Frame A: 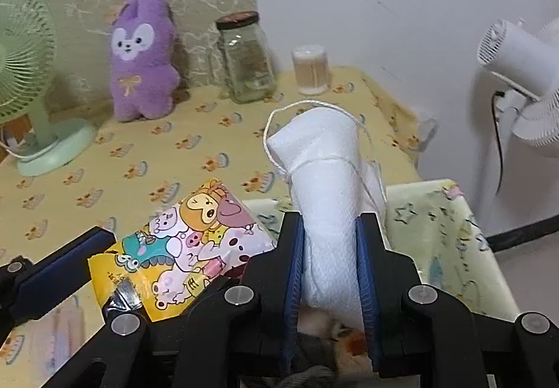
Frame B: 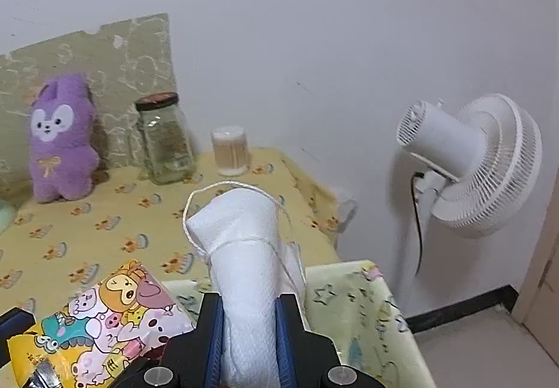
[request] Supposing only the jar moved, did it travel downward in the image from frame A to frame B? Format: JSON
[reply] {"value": "yes"}
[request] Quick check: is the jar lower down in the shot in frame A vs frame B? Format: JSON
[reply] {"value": "no"}
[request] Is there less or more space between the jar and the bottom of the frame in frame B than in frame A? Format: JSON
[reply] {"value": "less"}
